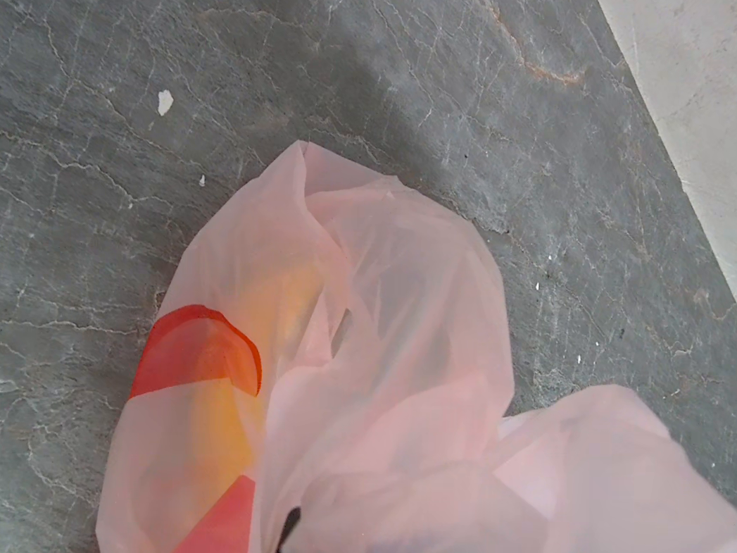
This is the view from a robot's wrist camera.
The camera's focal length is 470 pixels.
Q: I'd like the distance from the camera to the spot at pixel (664, 93). Measure in mm.
A: 458 millimetres
Q: Which is the far one, the spot at pixel (97, 308) or the spot at pixel (621, 184)?
A: the spot at pixel (621, 184)
Q: Where along the depth axis is the spot at pixel (247, 34), counting from the camera in mm?
A: 216 millimetres
Q: Depth to the spot at pixel (143, 270), please. Measure in mm.
A: 187 millimetres
